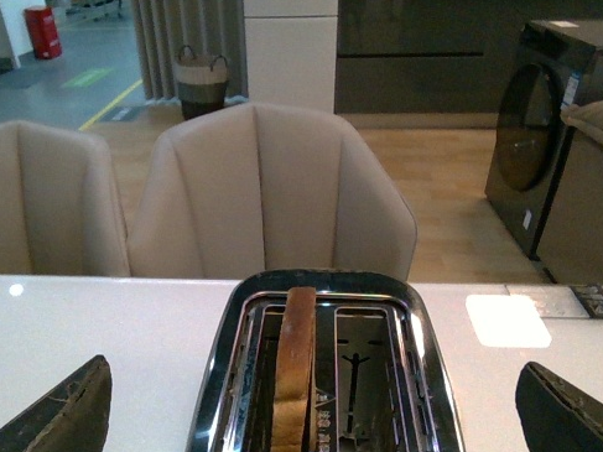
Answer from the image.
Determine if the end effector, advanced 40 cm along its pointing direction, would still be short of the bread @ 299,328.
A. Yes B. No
B. No
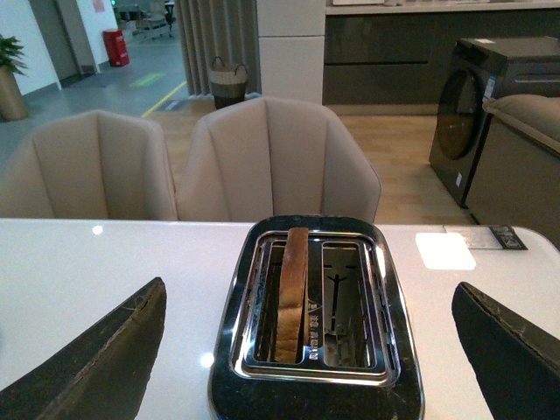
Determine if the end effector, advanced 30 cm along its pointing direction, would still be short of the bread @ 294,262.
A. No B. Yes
A. No
